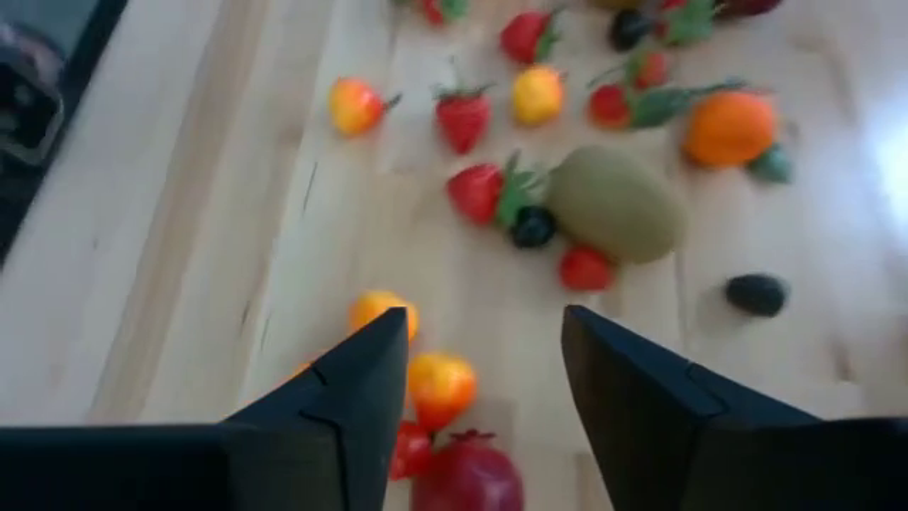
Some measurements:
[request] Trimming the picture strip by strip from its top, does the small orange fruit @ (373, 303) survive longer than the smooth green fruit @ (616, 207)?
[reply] Yes
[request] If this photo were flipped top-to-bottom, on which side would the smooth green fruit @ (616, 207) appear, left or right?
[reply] Right
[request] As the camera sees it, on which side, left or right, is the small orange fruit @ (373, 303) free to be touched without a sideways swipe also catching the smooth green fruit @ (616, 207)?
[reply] Left
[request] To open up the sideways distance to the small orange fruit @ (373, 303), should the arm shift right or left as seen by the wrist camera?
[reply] Right
